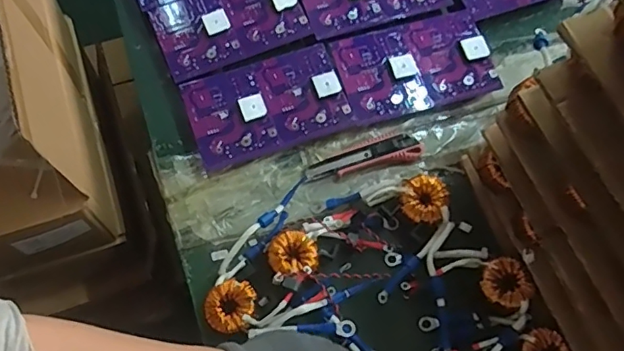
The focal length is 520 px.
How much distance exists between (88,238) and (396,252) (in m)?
0.42

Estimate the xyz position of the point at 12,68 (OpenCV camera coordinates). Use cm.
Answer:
(-28.6, -10.2, 48.1)

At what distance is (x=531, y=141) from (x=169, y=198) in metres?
0.41

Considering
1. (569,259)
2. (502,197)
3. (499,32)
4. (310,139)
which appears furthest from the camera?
(499,32)

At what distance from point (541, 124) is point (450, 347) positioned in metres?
0.26

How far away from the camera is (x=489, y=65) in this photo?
2.296 feet

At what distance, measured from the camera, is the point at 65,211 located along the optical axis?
0.60m

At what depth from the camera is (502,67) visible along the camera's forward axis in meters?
0.73

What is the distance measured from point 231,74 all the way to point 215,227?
0.20 metres

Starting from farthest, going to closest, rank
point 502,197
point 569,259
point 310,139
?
point 310,139, point 502,197, point 569,259

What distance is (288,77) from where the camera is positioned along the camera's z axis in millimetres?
682

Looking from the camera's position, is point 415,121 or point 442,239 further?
point 415,121

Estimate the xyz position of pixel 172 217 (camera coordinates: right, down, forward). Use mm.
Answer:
(-175, 52, 640)

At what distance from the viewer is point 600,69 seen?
408 mm

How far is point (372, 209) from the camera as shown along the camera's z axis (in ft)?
2.13

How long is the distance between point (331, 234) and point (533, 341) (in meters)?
0.25

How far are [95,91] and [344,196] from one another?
1.648ft

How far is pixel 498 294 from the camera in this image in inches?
23.23

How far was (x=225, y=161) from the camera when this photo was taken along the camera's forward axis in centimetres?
64.5

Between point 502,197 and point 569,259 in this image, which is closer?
point 569,259

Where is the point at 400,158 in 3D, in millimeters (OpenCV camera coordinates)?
(111, -21, 671)

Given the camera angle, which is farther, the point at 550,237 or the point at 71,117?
the point at 71,117

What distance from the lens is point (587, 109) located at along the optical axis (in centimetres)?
44.6
